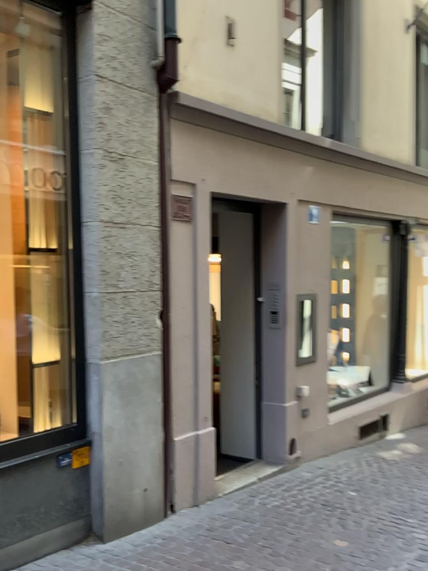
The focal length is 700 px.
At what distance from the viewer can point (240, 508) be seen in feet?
15.9

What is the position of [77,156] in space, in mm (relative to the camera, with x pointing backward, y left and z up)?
(-4142, 802, 757)

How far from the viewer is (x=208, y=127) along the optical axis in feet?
16.4

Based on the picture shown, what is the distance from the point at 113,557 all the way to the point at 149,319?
4.80ft

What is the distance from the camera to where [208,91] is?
496 cm

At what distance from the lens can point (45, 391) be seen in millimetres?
4263

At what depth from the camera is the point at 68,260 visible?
4.19 metres

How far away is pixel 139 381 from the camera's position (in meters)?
4.45

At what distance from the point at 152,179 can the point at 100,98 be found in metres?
0.64

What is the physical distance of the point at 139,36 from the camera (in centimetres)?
448

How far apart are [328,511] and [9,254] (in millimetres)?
2801

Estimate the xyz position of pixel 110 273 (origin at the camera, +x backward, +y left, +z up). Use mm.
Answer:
(-4236, 628, 69)

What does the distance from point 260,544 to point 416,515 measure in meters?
1.32

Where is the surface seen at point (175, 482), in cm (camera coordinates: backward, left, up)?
(-477, 27, -136)

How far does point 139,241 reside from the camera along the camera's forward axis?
445 centimetres

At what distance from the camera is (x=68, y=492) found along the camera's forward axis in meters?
4.08
